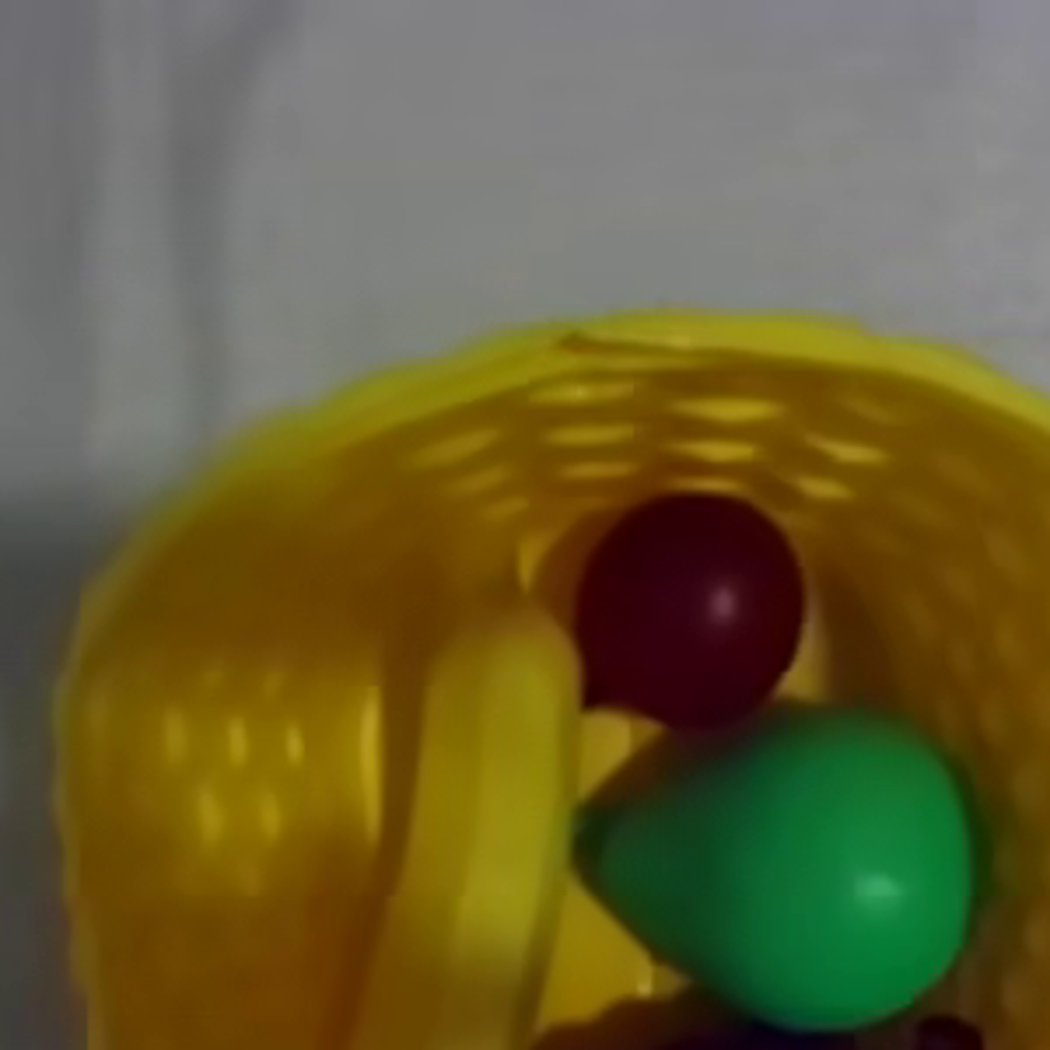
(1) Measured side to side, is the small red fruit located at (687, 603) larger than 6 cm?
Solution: No
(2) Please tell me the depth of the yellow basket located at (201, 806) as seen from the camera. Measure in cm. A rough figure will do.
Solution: Close to 26 cm.
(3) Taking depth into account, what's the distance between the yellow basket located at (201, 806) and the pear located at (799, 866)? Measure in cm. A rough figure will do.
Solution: Close to 12 cm.
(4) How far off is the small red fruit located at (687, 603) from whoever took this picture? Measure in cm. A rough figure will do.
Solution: About 28 cm.
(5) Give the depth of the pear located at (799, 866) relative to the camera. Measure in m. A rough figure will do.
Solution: Estimated at 0.26 m.
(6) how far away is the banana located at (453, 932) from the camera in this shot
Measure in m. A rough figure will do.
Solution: Somewhere near 0.27 m.
